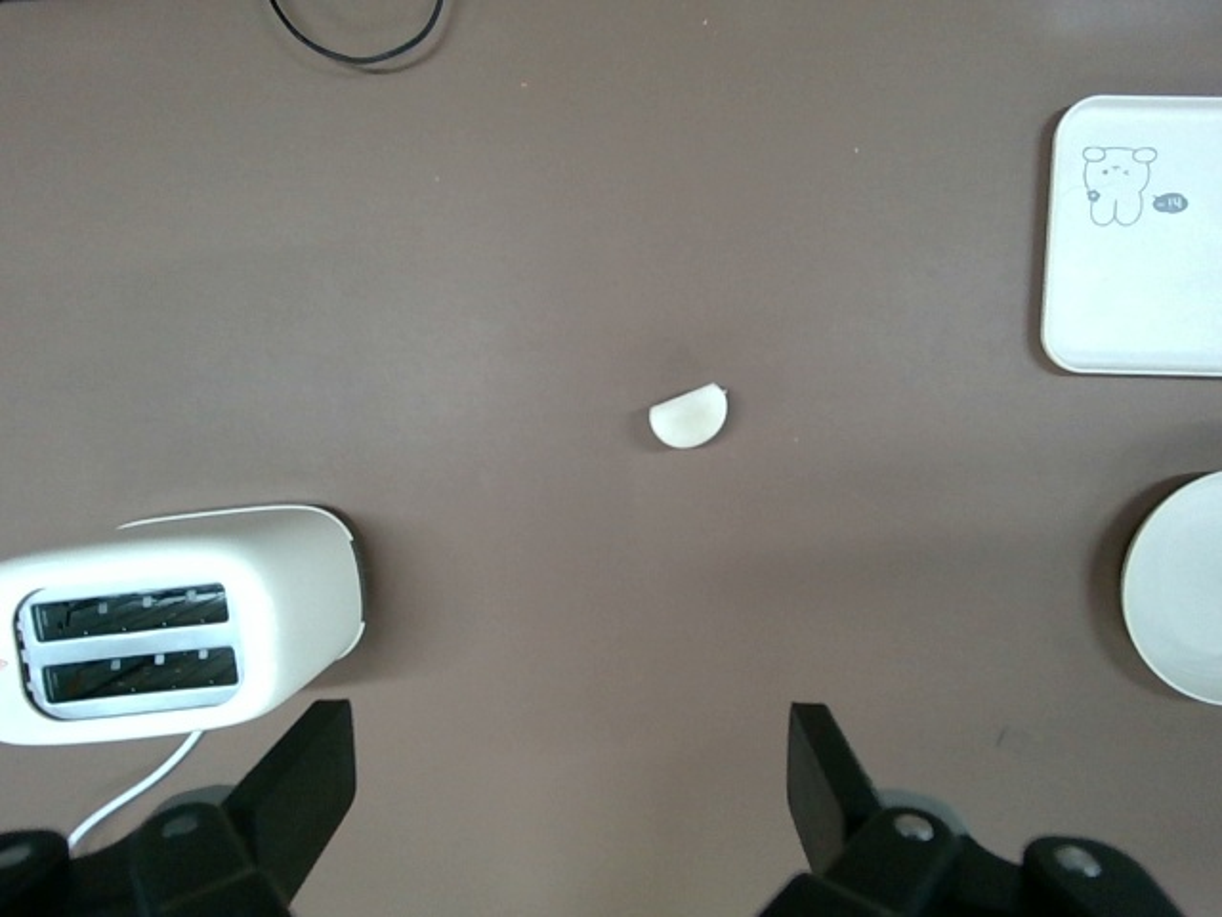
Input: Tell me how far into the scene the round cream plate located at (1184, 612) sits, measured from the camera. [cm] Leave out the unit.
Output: 61.8
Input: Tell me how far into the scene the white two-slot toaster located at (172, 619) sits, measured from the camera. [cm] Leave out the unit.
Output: 51.9
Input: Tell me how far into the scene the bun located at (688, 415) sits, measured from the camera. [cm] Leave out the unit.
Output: 59.4
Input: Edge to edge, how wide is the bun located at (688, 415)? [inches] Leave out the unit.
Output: 1.8
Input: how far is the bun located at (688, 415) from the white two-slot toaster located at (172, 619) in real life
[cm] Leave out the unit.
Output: 40.7
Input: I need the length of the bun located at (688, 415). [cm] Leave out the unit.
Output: 6.4
